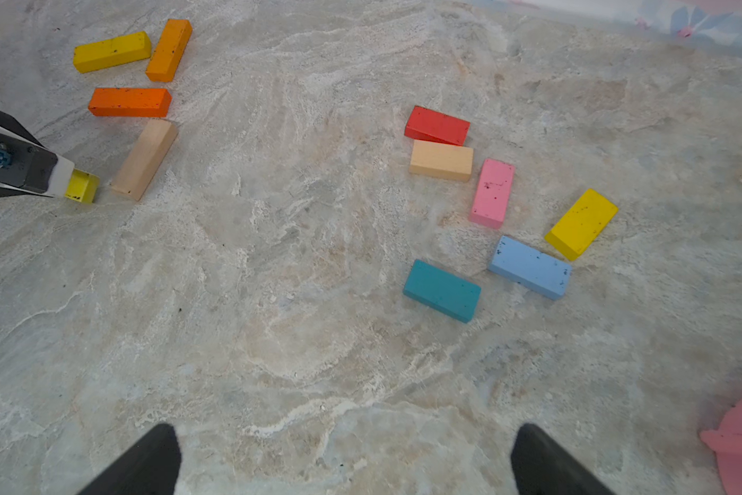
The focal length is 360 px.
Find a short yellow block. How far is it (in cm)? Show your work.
Pixel: (574, 232)
Endpoints: (558, 250), (605, 197)
Size in the image = √((605 - 558)² + (250 - 197)²) = 71 px
Actual size ≈ 6.6 cm
Depth = focal length · actual size / size in the image = 360 · 6.6 / 71 = 33.5 cm
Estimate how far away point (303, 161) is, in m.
0.380
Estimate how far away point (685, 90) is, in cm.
38.4
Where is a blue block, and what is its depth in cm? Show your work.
Pixel: (433, 285)
Endpoints: (408, 276), (476, 306)
Size in the image = √((476 - 408)² + (306 - 276)²) = 74 px
Actual size ≈ 6.1 cm
Depth = focal length · actual size / size in the image = 360 · 6.1 / 74 = 29.7 cm
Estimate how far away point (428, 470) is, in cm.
26.8
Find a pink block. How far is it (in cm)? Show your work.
Pixel: (496, 172)
Endpoints: (484, 225), (501, 162)
Size in the image = √((501 - 484)² + (225 - 162)²) = 65 px
Actual size ≈ 6.4 cm
Depth = focal length · actual size / size in the image = 360 · 6.4 / 65 = 35.4 cm
